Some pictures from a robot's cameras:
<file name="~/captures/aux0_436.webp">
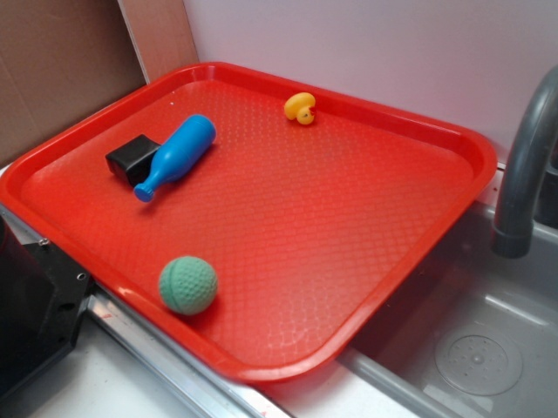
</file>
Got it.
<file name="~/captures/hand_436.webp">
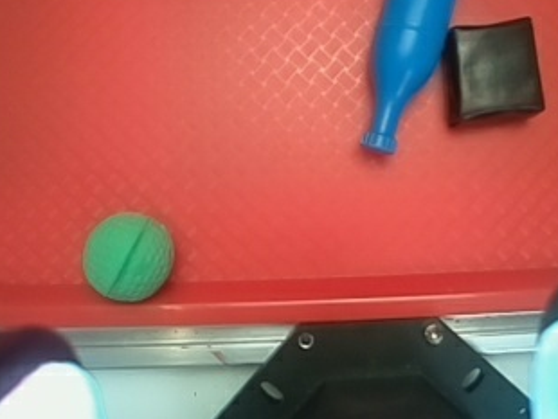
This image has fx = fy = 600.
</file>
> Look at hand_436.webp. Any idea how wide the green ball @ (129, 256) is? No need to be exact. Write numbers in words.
four centimetres
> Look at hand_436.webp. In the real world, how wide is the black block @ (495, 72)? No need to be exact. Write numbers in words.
four centimetres
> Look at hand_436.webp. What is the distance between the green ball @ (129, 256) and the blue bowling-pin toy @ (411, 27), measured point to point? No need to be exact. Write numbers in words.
sixteen centimetres
